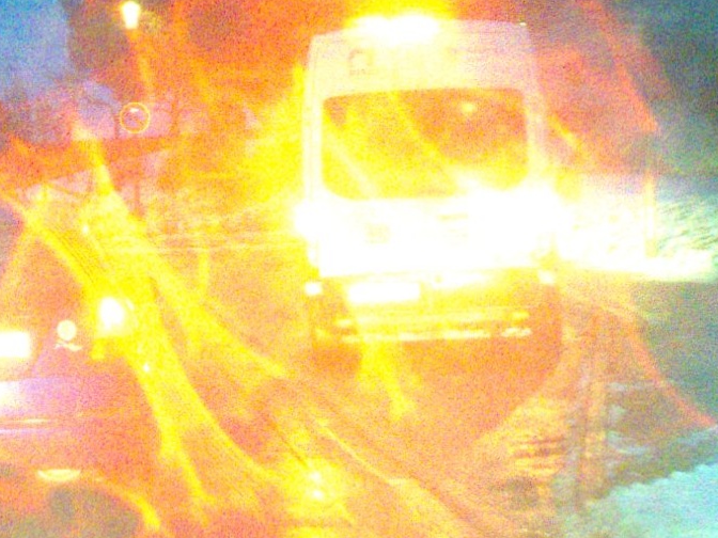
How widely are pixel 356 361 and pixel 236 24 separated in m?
42.3

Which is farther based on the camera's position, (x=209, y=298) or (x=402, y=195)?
(x=402, y=195)

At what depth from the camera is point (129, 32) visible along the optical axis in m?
74.0

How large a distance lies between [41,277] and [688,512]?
3.11 m

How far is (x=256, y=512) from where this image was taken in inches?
696

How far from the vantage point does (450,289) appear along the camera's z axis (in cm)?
2826

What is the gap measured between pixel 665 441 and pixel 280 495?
12.8ft

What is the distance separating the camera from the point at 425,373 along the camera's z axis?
28266 mm

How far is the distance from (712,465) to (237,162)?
5684cm

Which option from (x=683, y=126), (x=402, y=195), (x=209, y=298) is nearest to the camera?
(x=209, y=298)

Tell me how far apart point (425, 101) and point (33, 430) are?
40.7ft

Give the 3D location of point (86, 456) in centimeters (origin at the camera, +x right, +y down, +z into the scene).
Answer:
(-121, 83, 1626)

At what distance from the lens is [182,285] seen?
1643 cm

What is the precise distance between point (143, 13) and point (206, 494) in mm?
58402

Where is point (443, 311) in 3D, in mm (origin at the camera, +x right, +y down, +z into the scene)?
(647, 325, 28223)

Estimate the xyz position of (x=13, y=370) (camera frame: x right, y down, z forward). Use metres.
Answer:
(-1.54, 0.45, 16.26)

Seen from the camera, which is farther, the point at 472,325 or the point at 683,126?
the point at 683,126

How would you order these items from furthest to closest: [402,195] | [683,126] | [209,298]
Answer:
1. [683,126]
2. [402,195]
3. [209,298]

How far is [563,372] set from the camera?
92.8 ft

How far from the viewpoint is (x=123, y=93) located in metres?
71.7

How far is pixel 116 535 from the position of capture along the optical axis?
16.5 metres

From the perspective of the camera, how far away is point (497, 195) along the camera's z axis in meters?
28.3
